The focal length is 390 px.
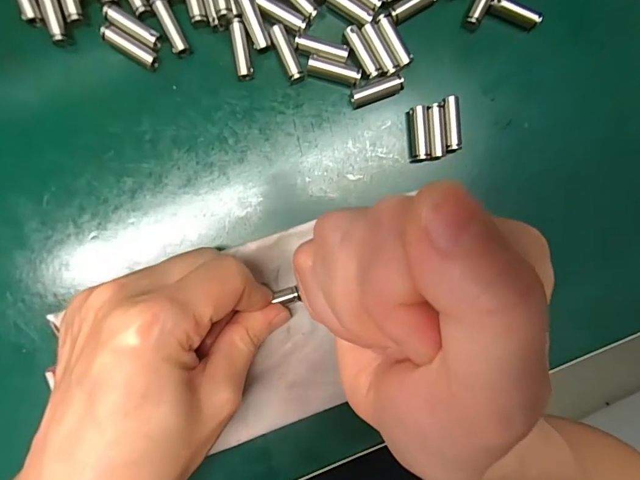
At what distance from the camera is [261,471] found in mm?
193

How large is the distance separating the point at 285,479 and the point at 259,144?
0.533 feet

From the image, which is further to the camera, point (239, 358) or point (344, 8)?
point (344, 8)

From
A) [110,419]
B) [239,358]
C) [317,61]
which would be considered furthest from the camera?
[317,61]

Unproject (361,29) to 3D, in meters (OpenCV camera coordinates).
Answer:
(0.019, -0.095, 0.178)

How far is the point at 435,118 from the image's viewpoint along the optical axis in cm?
18.4

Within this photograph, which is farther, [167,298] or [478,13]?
[478,13]

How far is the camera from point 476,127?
0.192m

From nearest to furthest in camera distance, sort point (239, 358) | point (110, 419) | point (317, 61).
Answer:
point (110, 419) → point (239, 358) → point (317, 61)

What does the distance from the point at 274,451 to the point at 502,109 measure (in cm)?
20.0

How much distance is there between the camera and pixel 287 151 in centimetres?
18.6

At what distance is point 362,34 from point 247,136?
0.070 metres

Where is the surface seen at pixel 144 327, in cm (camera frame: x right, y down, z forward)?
(-5.2, 2.6, 11.7)

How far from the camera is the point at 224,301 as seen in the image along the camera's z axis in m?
0.137

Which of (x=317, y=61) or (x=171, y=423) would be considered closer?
(x=171, y=423)

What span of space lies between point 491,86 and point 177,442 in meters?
0.202

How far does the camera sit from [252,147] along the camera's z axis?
0.604 feet

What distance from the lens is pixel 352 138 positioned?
0.188 m

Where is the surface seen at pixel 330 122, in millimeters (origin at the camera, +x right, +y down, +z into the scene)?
(5, -56, 186)

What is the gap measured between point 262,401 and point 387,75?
162mm

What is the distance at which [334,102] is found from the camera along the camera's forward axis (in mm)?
186

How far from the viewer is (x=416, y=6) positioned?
18.1 cm
